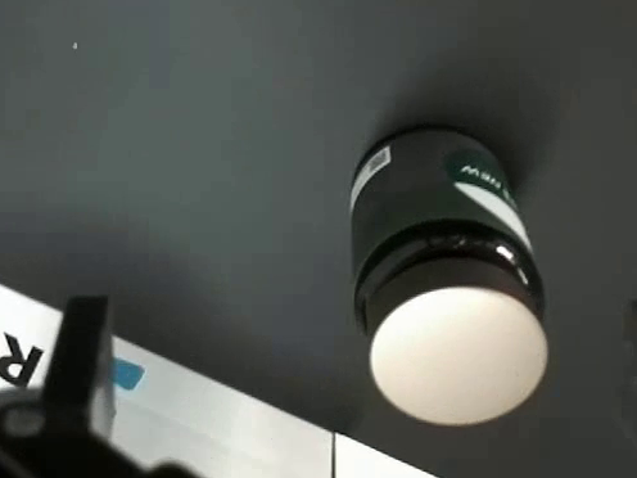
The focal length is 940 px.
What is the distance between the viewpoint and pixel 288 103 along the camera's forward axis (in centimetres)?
38.7

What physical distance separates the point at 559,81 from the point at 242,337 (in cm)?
18.1

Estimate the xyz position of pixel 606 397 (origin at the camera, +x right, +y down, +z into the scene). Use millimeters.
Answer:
(132, 74, 463)

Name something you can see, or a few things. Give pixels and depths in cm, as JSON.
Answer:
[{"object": "bottle", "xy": [443, 237], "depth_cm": 31.8}]

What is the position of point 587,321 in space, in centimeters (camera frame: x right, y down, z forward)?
(11.8, 3.7, 44.0)

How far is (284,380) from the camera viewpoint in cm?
46.2

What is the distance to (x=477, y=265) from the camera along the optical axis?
30.5cm

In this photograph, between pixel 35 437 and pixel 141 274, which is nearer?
pixel 35 437

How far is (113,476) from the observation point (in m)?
0.098

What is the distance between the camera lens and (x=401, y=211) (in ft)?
1.103

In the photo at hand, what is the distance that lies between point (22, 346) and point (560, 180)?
0.798 feet

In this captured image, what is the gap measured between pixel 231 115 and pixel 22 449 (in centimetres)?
29.3

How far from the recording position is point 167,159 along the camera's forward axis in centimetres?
40.1

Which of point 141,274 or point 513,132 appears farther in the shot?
point 141,274

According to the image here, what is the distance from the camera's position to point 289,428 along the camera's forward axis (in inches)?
18.40

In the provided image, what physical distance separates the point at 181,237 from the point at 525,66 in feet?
0.529

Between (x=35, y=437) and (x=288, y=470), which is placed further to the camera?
(x=288, y=470)

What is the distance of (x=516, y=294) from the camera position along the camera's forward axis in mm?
300
